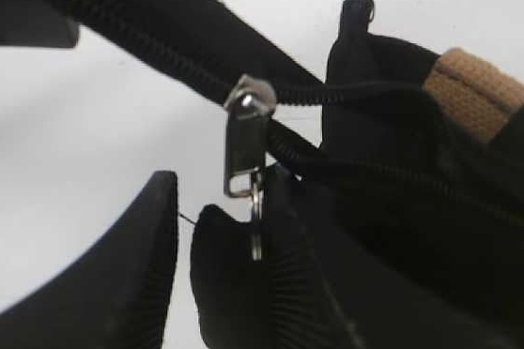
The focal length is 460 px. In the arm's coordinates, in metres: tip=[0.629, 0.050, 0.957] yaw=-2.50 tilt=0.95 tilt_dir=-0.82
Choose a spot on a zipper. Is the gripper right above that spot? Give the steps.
Zipper: at (247, 139)
Where the gripper would land: (260, 291)
Offset right in the image ≈ 0.009 m, after correcting for the viewing angle (in raw pixels, the point is left of the landing spot)
Offset up in the image ≈ 0.011 m
Image right, in the arm's axes = (cos(yaw), sin(yaw)) = (cos(-2.50), sin(-2.50)) = (-0.801, -0.598)
Image up, in the arm's axes = (-sin(yaw), cos(yaw)) = (0.598, -0.801)
Move = offset right · image right + offset up · image up = 0.009 · (-0.801, -0.598) + 0.011 · (0.598, -0.801) = (-0.001, -0.014) m
Target = tip + move = (0.629, 0.050) + (-0.001, -0.014) = (0.628, 0.036) m
Length of the move = √((-0.001)² + (-0.014)²) = 0.014 m
Lined up (within 0.02 m)? 0.014 < 0.02, so yes
